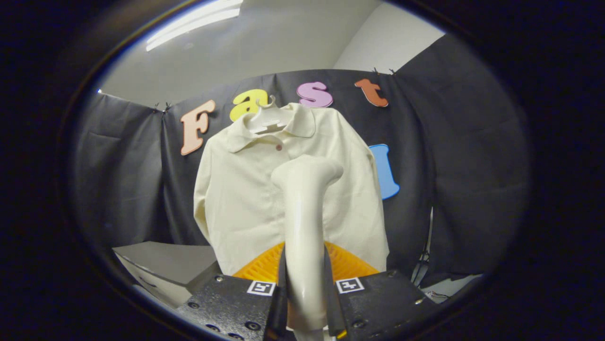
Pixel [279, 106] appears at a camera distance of 28 in.
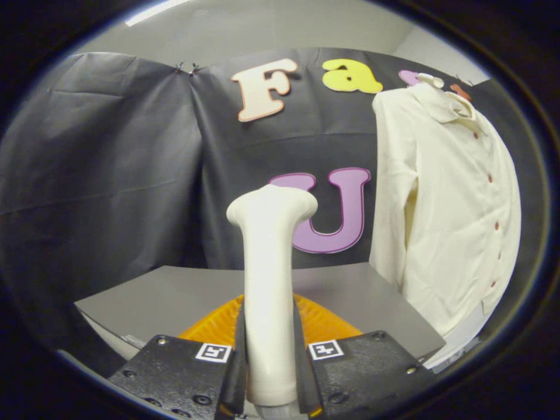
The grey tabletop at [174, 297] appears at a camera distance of 10 in.
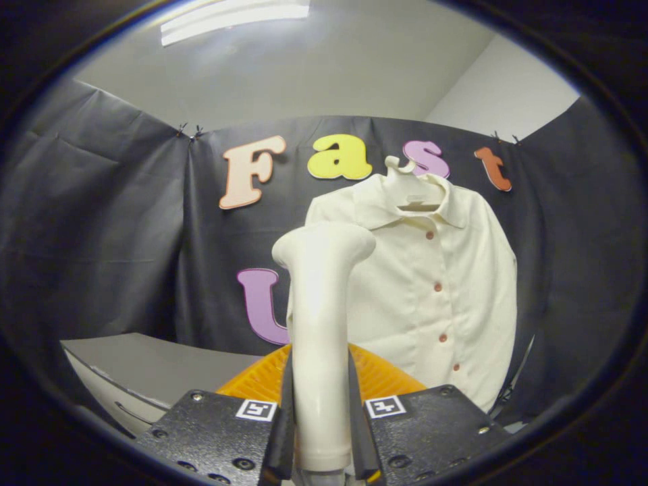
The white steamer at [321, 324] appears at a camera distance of 5 in.
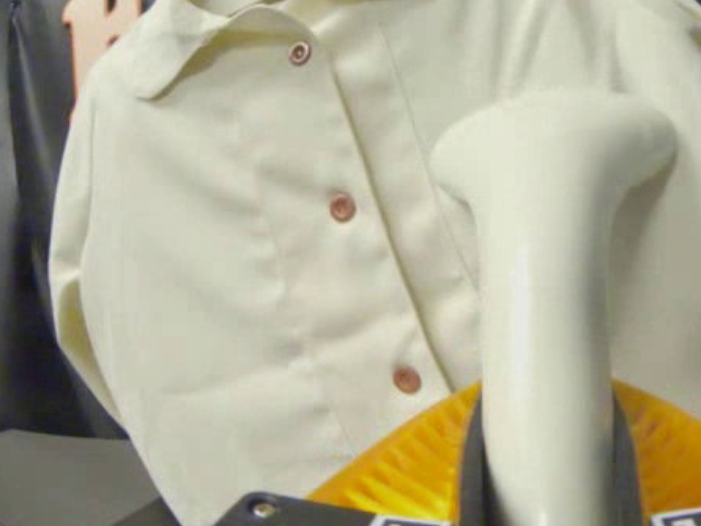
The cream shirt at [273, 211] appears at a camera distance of 10 in.
